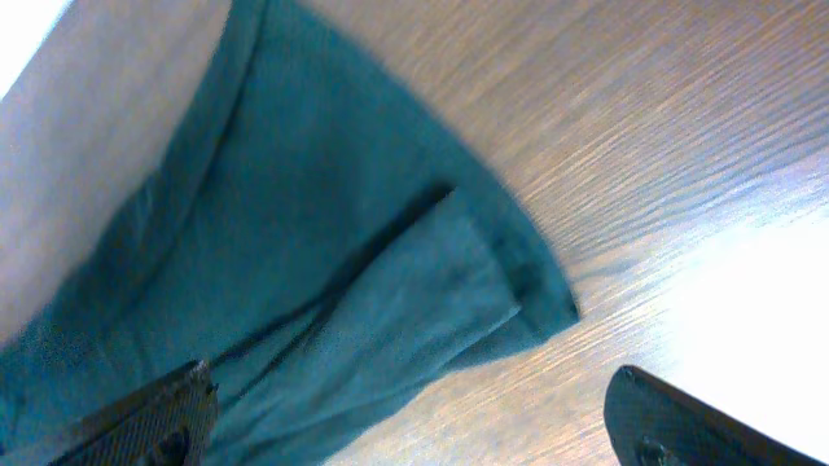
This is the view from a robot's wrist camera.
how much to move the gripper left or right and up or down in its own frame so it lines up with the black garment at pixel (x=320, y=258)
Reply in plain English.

It's 6.6 centimetres to the left and 7.1 centimetres down in the gripper's frame.

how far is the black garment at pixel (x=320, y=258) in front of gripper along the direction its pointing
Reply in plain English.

19.4 centimetres more.

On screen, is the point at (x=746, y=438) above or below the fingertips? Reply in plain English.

The point at (x=746, y=438) appears below the fingertips in the image.

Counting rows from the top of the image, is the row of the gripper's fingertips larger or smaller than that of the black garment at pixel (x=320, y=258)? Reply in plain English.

The row number is larger for the gripper's fingertips.

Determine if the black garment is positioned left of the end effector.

yes

